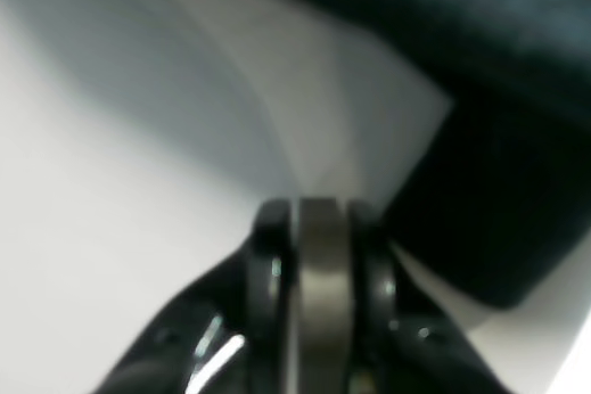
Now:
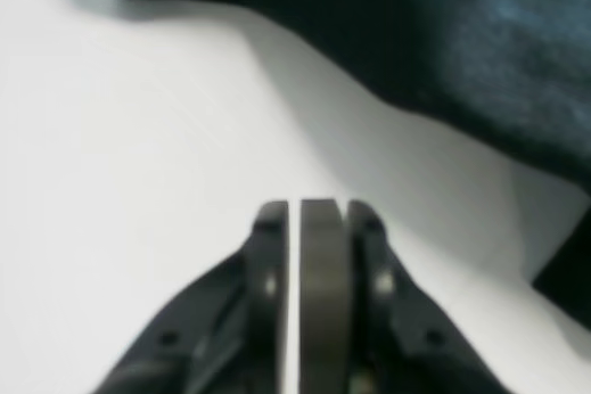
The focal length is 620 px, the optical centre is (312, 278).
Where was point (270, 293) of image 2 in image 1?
on the gripper
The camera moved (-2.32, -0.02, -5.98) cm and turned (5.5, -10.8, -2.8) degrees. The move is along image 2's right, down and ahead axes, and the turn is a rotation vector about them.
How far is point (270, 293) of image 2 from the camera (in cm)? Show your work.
In image 1: it moves with the camera, so can't triangulate
Estimated depth ≈ 9.2 cm
